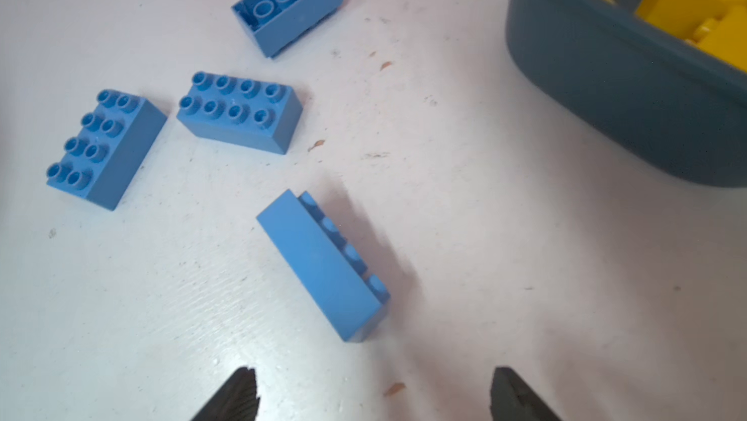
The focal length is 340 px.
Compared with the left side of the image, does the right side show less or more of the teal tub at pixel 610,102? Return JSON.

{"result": "more"}

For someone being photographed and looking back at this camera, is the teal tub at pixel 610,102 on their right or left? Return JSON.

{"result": "left"}

